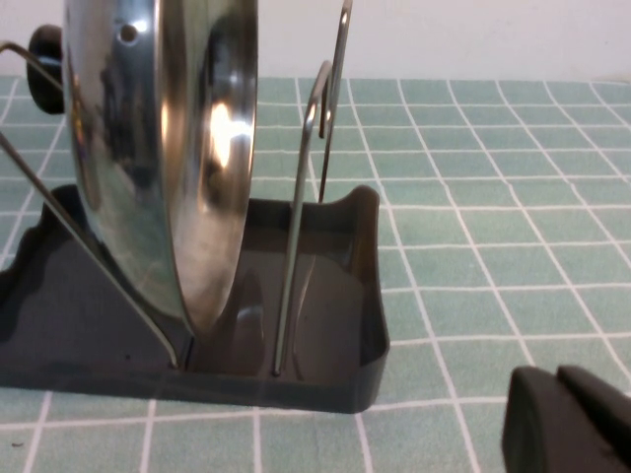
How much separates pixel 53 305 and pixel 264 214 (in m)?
0.134

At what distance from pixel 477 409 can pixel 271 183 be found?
8.50 inches

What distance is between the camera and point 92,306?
0.329m

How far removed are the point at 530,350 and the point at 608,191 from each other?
189mm

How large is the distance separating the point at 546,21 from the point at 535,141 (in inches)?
5.07

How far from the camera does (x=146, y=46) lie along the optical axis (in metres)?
0.154

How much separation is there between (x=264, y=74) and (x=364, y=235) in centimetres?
24.8

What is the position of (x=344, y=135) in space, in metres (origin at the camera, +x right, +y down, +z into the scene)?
(0.025, -0.094, 0.490)

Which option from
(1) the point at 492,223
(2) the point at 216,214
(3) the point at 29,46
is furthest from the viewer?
(1) the point at 492,223

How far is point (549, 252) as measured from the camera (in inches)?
15.59

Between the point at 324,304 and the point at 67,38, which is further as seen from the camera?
the point at 324,304

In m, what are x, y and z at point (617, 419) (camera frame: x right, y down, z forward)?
(0.047, 0.026, 0.092)

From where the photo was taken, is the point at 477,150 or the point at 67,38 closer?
the point at 67,38

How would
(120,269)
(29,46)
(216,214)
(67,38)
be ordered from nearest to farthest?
(67,38) < (120,269) < (29,46) < (216,214)

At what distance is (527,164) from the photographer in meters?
0.476

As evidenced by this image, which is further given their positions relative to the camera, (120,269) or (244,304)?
(244,304)

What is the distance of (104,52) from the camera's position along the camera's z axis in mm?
156

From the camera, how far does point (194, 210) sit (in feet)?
1.022

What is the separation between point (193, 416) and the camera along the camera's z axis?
283 millimetres

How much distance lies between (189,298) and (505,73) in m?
0.445

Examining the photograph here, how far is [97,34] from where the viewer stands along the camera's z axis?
0.156 meters

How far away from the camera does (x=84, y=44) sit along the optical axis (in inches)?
6.23

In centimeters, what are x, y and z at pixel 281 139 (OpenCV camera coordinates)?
(-2.6, -8.8, 47.9)
